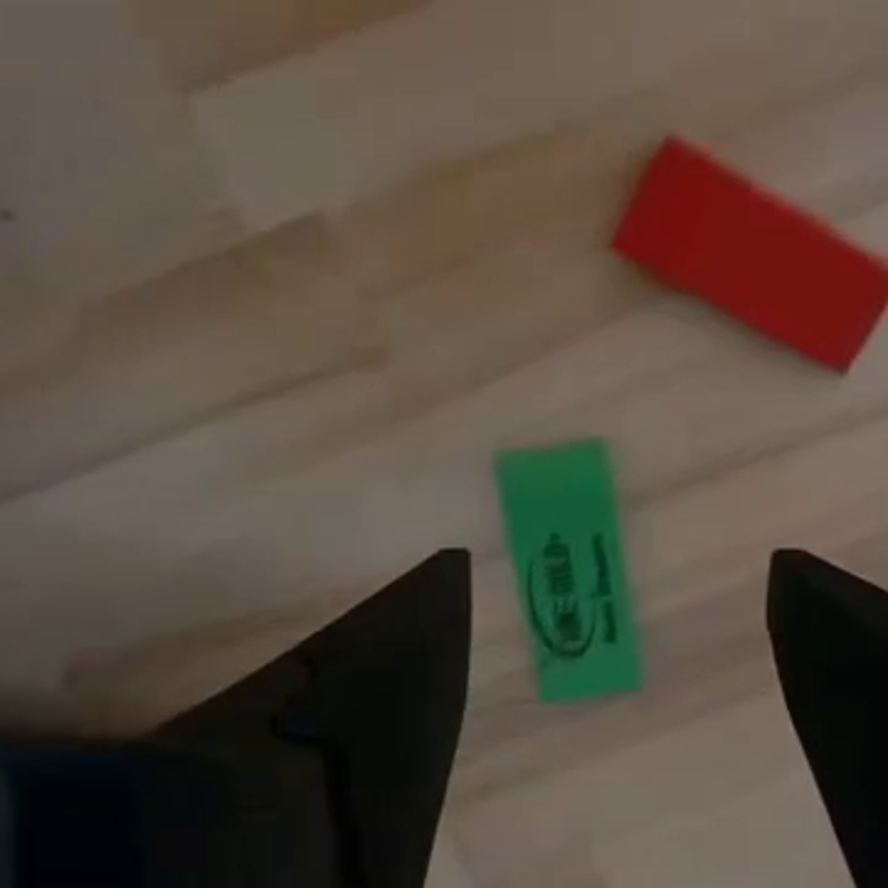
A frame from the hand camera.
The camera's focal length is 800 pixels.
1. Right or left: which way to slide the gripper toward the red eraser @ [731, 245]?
right
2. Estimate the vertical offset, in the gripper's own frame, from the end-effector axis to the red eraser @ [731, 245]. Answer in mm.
up: 42 mm
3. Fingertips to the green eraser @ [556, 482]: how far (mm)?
37 mm
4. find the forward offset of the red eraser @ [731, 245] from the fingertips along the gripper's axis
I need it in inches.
1.5 in
